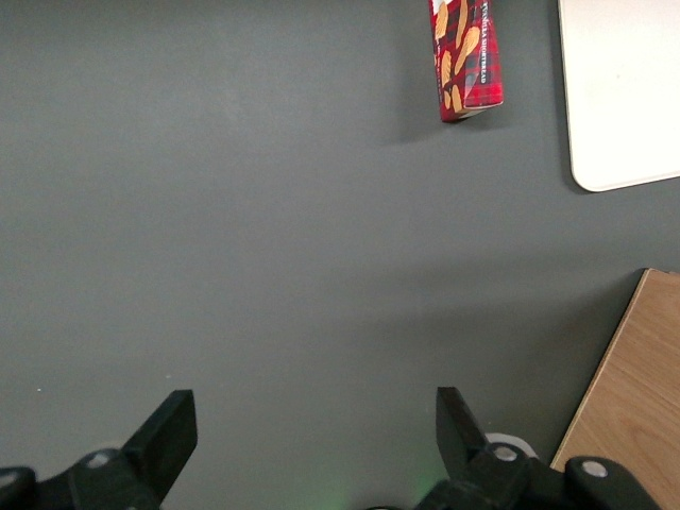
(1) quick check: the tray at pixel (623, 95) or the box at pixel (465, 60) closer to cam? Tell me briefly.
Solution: It's the box.
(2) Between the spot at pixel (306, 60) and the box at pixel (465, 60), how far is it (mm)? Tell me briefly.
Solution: Roughly 196 mm.
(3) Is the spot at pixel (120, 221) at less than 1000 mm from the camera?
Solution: Yes.
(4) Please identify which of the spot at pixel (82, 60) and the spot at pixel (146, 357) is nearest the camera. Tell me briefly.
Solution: Looks like the spot at pixel (82, 60).
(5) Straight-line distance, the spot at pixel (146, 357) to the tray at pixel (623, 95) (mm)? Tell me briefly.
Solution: They're about 725 mm apart.
